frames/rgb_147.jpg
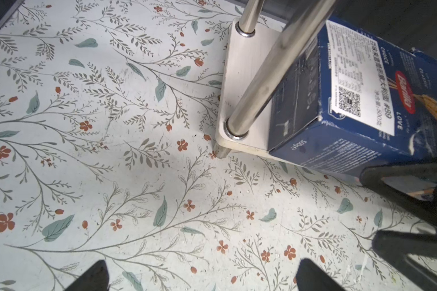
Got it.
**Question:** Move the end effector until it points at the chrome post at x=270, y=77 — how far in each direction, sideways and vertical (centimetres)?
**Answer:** 5.2 cm right and 7.5 cm up

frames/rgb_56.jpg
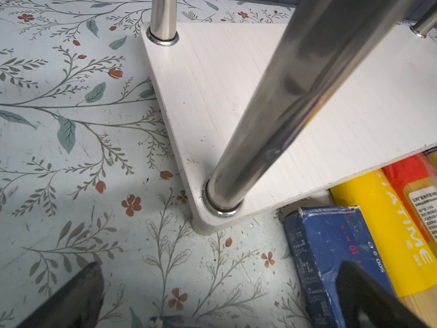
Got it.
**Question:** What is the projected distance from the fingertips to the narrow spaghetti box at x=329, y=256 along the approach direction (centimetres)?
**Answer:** ~7.0 cm

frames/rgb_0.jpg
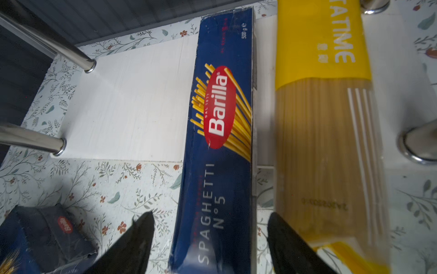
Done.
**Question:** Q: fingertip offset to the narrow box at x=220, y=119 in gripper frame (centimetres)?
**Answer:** 1.0 cm right, 3.4 cm up and 7.1 cm forward

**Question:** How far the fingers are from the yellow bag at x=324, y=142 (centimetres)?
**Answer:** ~10.4 cm

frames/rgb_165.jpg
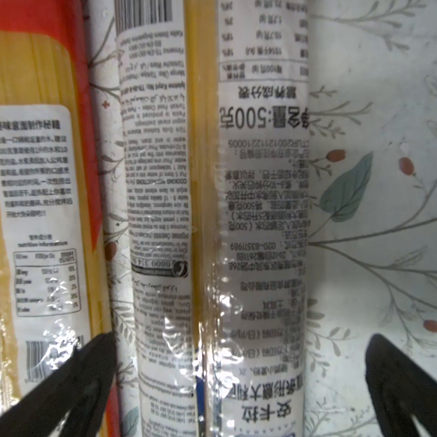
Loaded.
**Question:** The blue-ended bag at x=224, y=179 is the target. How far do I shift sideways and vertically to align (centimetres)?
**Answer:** 0.5 cm left and 4.9 cm up

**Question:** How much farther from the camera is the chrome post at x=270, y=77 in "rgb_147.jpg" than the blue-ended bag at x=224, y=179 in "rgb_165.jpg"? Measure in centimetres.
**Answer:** 4.0 cm

